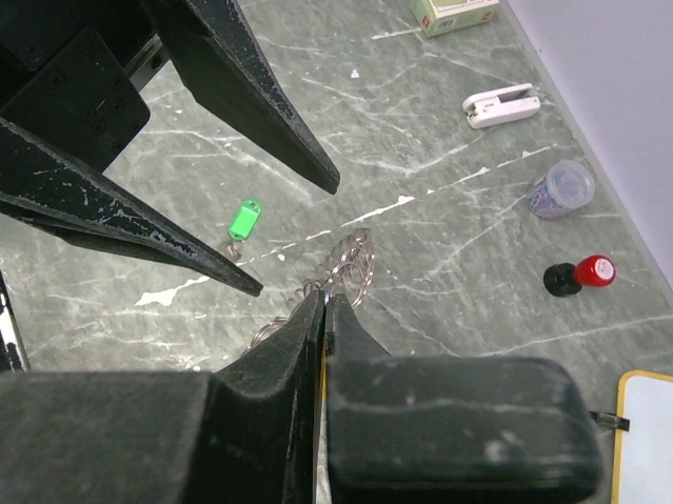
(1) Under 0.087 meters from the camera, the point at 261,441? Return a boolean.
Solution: True
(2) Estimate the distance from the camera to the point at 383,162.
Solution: 0.506 meters
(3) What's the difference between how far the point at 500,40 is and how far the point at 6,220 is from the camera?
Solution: 0.179 meters
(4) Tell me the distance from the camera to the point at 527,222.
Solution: 0.523 meters
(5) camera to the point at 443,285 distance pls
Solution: 0.482 meters
